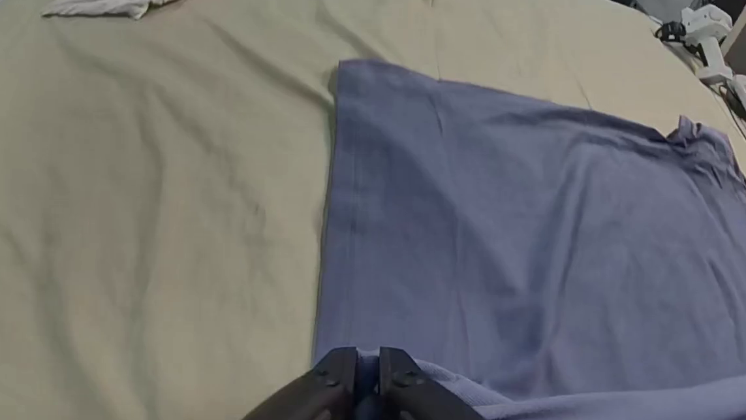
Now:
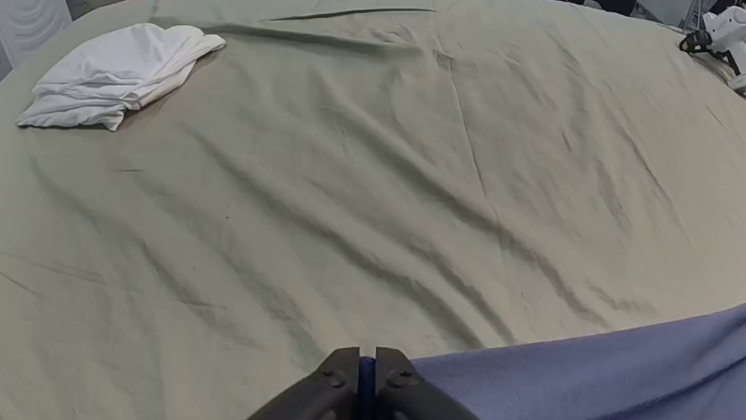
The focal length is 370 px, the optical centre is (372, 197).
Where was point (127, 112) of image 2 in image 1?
[151, 5]
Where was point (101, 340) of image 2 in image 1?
[114, 161]
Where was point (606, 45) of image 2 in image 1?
[580, 16]
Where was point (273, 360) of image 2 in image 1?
[259, 175]
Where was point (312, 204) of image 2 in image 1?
[304, 78]
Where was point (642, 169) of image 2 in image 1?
[586, 105]
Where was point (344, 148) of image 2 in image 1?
[334, 46]
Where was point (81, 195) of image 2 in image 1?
[106, 63]
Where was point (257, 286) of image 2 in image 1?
[253, 126]
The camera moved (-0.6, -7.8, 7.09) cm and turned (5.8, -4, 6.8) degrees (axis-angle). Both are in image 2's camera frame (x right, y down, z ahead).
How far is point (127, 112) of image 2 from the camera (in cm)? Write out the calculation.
Same point in image 1: (151, 5)
Lens distortion: too large to triangulate
Estimated depth ≈ 37.1 cm
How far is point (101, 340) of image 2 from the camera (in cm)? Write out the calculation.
Same point in image 1: (114, 161)
Lens distortion: too large to triangulate
Estimated depth ≈ 19.9 cm
